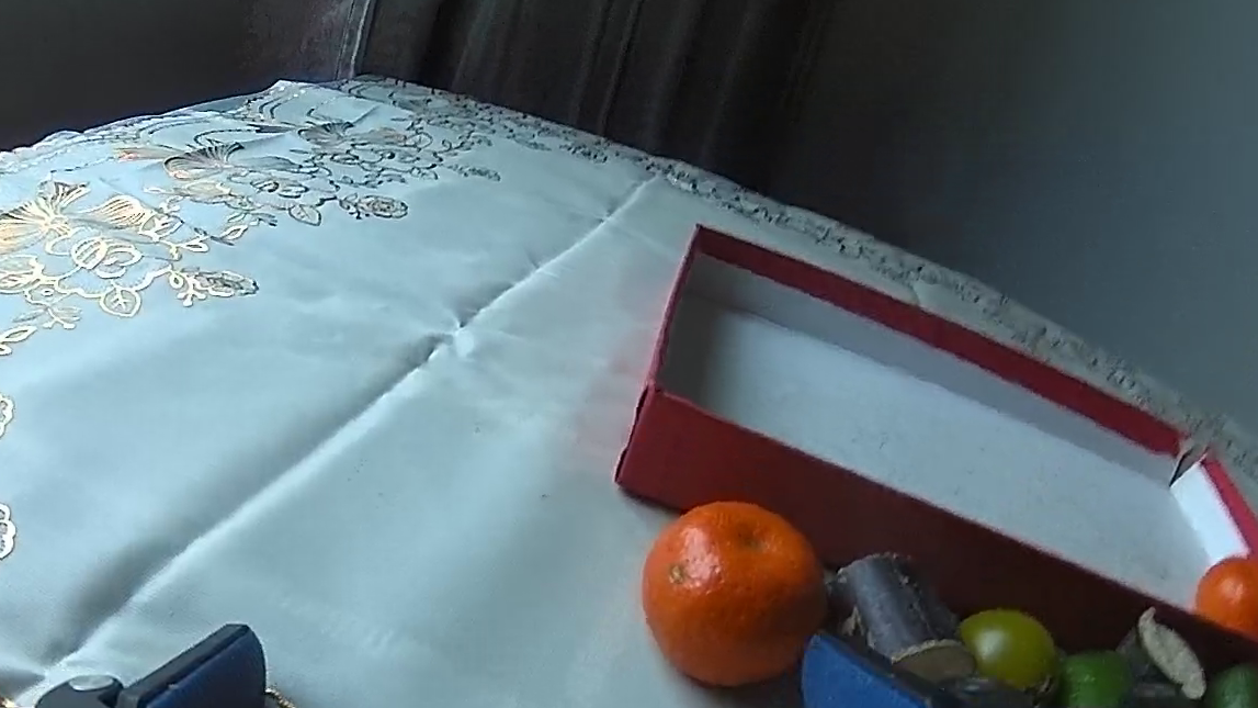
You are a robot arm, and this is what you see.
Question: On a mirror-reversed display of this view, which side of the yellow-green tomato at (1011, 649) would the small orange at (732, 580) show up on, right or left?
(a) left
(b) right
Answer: b

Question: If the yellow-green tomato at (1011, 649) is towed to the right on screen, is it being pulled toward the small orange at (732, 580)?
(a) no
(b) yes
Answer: a

